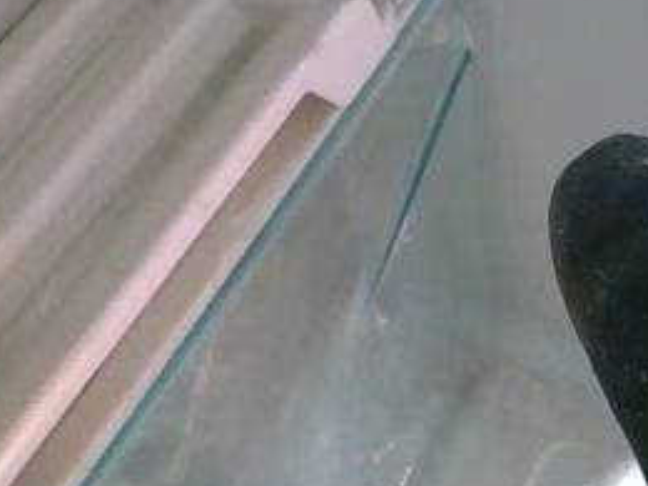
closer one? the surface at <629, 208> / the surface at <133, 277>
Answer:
the surface at <629, 208>
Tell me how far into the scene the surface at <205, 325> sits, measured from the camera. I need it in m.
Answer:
0.227 m
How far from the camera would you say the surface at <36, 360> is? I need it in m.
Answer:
0.205 m
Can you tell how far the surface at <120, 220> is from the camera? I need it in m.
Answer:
0.225 m
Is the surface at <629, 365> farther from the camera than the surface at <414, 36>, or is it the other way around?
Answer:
the surface at <414, 36>
